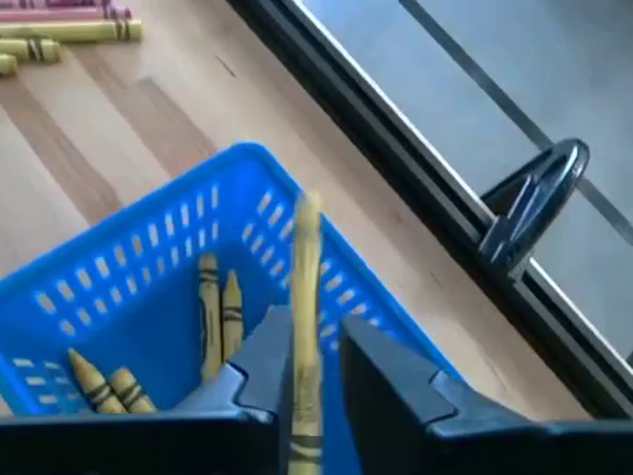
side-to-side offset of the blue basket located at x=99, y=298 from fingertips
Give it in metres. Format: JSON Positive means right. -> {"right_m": -0.08}
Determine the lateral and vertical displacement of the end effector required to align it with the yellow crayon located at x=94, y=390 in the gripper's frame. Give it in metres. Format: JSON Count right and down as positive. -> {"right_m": -0.08, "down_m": 0.05}
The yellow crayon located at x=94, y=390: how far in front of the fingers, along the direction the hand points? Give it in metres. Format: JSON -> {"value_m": 0.05}
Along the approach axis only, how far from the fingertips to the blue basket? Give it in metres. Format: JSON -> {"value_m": 0.06}
